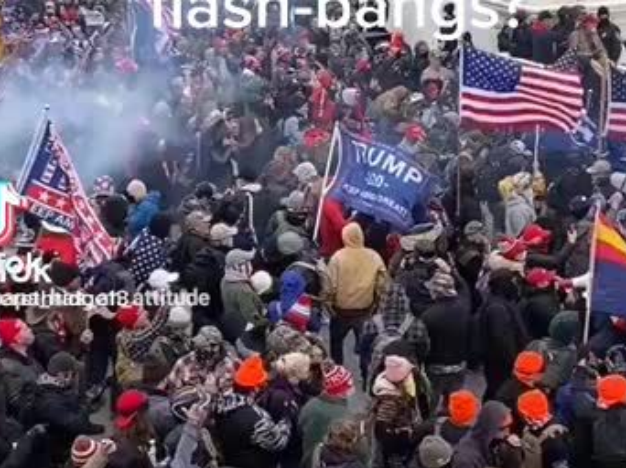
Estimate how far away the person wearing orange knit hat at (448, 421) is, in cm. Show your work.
Endpoints: (468, 389), (417, 443)
True span ~ 39.2 cm
Span in the image = sqrt((468 - 417)**2 + (443 - 389)**2) = 74 px
Focal length ~ 1640 px
Depth = focal length * true span / span in the image = 1640 * 39.2 / 74 = 868.8 cm
